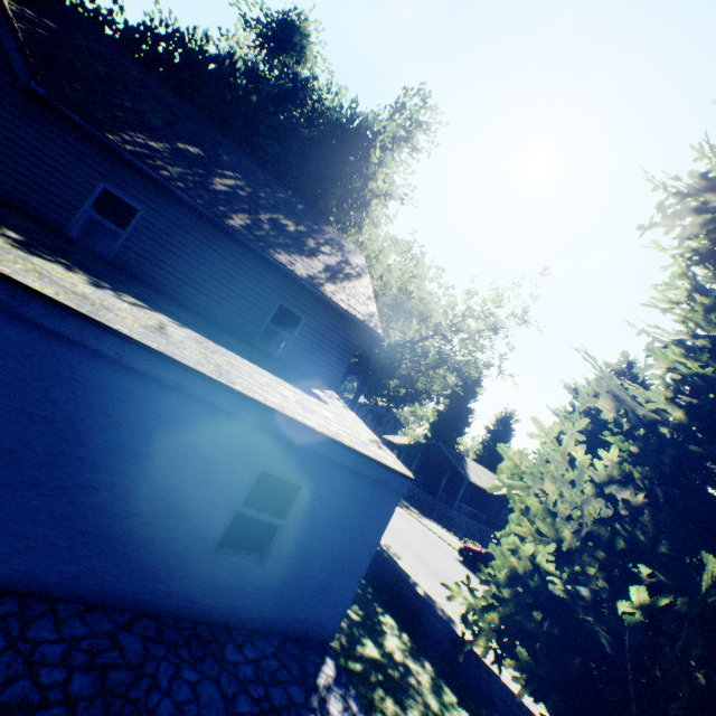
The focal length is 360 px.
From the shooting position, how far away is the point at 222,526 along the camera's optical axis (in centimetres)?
569

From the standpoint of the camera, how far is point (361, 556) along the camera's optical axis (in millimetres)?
7039

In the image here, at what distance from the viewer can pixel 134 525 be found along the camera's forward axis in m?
5.10

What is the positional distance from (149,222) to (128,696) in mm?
9228

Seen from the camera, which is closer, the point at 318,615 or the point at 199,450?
the point at 199,450

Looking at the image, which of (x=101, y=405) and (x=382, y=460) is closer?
(x=101, y=405)

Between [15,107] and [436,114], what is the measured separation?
24294 mm

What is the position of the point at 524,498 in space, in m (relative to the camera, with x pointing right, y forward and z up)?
(2.90, 6.26, -2.45)

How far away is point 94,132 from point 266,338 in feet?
43.7

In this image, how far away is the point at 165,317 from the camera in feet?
22.7

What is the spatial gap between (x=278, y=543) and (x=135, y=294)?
217 inches

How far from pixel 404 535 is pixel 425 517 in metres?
10.6

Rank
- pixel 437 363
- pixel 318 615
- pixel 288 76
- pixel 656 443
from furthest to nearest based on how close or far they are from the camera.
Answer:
pixel 288 76 → pixel 437 363 → pixel 318 615 → pixel 656 443

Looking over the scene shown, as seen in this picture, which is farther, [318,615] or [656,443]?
[318,615]

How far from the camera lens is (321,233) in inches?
599

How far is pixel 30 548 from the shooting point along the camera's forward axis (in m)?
4.56

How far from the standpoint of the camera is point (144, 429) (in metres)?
5.05

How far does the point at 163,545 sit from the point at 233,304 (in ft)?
21.5

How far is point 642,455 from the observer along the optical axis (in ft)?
18.0

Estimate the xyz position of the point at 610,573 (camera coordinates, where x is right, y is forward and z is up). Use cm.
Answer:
(374, 531, -319)

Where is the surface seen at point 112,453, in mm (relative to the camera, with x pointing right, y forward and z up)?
(-3355, 4891, -1307)

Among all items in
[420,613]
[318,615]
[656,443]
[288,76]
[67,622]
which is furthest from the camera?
[288,76]

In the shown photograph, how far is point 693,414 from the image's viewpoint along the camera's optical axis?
527cm
